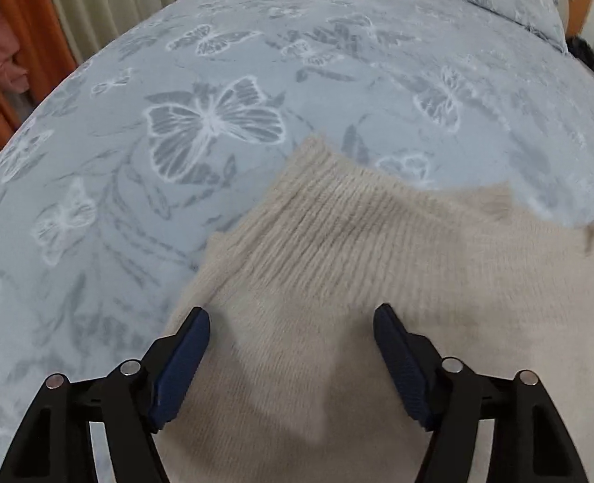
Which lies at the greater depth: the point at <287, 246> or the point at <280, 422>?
point at <287, 246>
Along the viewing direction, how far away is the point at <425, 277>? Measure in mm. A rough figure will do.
139
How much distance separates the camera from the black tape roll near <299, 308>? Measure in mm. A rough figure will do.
No black tape roll visible.
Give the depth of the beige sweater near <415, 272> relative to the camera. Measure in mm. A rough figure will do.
140
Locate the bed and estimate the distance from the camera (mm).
<103, 162>, 193 millimeters
